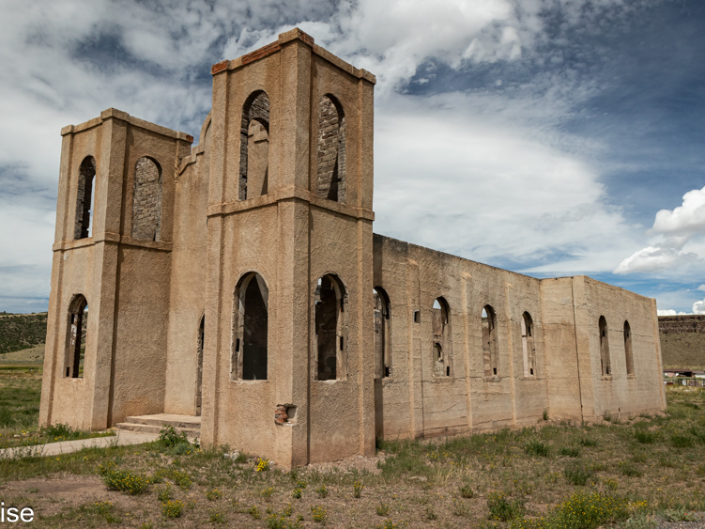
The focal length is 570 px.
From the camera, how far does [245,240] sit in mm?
11273

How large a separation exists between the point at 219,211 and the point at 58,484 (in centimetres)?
573

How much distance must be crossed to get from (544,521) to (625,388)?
16797 millimetres

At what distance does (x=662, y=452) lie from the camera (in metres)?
13.6

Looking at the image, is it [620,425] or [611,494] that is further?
[620,425]

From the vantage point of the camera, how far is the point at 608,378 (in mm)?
20579

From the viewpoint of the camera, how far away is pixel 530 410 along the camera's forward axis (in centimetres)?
1823

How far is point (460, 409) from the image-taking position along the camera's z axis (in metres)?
15.3

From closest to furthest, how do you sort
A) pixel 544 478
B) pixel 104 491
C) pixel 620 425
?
1. pixel 104 491
2. pixel 544 478
3. pixel 620 425

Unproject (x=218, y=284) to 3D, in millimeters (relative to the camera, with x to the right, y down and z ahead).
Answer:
(-2694, 393, 11287)

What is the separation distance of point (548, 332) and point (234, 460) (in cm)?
1310

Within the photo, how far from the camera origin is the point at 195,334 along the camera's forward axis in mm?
14802

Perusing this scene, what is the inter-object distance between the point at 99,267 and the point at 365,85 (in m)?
8.02

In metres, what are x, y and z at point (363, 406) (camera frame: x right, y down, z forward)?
(0.22, 2.83, 11.38)

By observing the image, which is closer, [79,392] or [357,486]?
[357,486]

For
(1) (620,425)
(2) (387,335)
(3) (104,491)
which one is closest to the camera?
(3) (104,491)

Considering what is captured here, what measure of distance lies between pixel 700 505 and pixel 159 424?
1092 cm

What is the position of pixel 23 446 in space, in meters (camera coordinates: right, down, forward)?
(-6.49, 3.60, 10.96)

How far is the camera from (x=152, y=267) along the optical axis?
1539 centimetres

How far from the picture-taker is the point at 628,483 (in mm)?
10306

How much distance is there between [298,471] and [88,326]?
750cm

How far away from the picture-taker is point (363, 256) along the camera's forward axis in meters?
12.0
